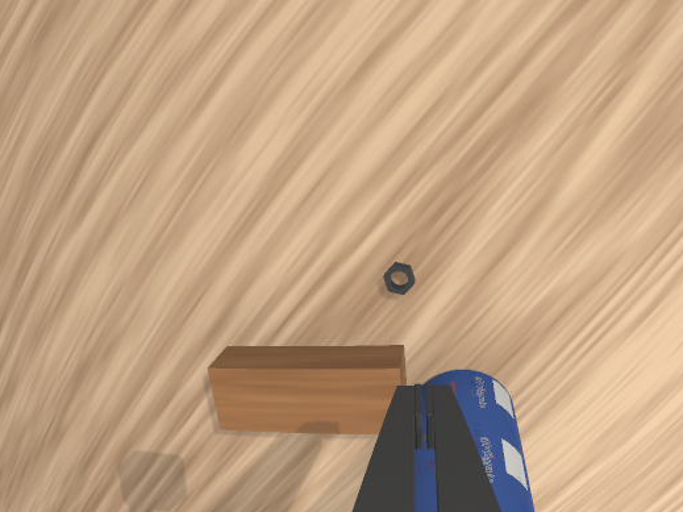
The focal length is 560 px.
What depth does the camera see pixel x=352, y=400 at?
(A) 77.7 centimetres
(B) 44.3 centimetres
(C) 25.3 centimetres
C
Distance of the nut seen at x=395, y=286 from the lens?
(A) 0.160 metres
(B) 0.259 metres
B
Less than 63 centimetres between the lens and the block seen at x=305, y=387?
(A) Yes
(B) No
A
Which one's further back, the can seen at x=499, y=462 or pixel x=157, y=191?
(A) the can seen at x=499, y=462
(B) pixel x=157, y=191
B
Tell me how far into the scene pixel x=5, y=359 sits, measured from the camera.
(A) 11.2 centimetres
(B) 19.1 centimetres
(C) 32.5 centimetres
C
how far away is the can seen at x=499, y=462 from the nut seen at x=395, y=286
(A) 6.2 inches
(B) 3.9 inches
B
